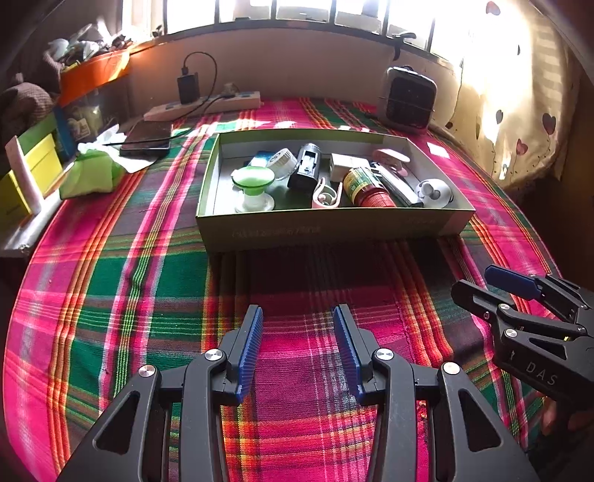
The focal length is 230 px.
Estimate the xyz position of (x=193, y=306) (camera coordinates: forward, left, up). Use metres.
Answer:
(0.135, 0.066, -0.035)

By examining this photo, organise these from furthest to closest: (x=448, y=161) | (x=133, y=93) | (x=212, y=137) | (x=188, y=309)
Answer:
1. (x=133, y=93)
2. (x=448, y=161)
3. (x=212, y=137)
4. (x=188, y=309)

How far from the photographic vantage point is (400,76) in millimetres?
305

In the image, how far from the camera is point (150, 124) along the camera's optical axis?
0.985 ft

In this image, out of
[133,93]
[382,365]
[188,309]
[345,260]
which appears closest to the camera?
[382,365]

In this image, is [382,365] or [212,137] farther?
[212,137]

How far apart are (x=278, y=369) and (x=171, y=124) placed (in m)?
0.426

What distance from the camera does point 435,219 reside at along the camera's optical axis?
168 mm

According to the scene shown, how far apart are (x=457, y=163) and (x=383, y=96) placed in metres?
0.194

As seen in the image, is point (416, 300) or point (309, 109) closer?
point (416, 300)

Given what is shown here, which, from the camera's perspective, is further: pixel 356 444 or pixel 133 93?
pixel 133 93

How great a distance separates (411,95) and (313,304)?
440 millimetres

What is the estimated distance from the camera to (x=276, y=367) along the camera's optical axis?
11.5cm

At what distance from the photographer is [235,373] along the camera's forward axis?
7.2cm

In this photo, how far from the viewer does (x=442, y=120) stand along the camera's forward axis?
49.7 centimetres

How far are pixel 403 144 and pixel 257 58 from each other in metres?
0.427

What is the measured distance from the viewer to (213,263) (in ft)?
0.514

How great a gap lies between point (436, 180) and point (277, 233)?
18.6cm

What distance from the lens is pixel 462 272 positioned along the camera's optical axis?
168 mm

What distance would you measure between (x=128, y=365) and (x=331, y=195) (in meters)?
0.204

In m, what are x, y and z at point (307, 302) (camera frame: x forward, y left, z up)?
(0.143, -0.007, -0.032)

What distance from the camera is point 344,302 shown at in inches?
5.69

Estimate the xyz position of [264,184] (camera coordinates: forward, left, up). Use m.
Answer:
(0.164, 0.023, 0.050)
